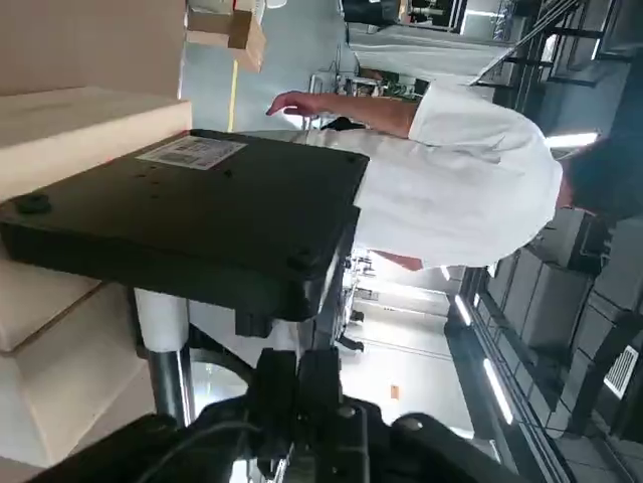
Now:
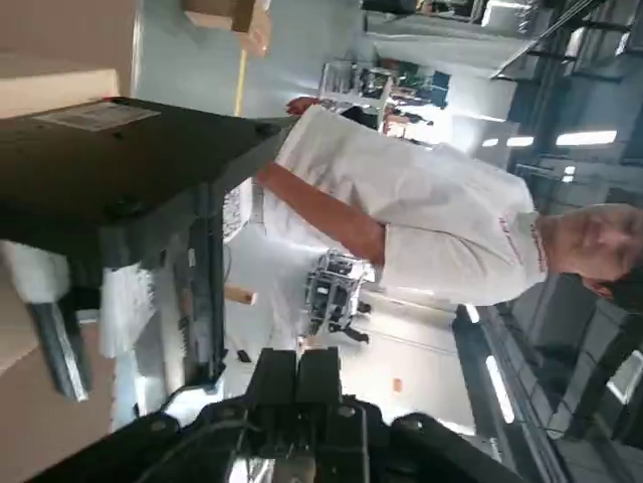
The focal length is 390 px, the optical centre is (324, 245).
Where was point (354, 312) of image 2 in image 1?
[347, 321]
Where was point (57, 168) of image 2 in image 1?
[203, 215]
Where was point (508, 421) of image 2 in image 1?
[507, 422]
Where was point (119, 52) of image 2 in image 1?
[166, 80]
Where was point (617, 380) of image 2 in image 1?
[612, 376]
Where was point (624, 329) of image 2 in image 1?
[616, 325]
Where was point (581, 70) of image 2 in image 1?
[557, 75]
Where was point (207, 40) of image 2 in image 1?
[200, 57]
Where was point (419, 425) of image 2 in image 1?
on the gripper
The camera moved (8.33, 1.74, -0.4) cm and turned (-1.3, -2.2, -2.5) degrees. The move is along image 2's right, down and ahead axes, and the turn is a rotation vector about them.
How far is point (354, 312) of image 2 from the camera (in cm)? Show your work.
In image 1: (347, 321)
Lens distortion: small
With the camera's turn undone = (347, 321) rotated by (1.3, 2.2, 2.5) degrees = (359, 313)
Parallax in x = 359 - 354 = 5 px, too small to triangulate
Depth by eye ≈ 679.8 cm
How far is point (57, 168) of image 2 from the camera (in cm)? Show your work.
In image 1: (203, 215)
Lens distortion: small
With the camera's turn undone = (203, 215) rotated by (1.3, 2.2, 2.5) degrees = (221, 202)
Parallax in x = 221 - 57 = 164 px
Pixels from centre = 221 - 324 = -103 px
Depth = (focal length · move right - pixels from centre · move ahead) / parallax = (390 · 8.33 - (-103) · (-0.4)) / 164 = (3248.7 - 41.2) / 164 = 3207.5 / 164 = 19.6 cm
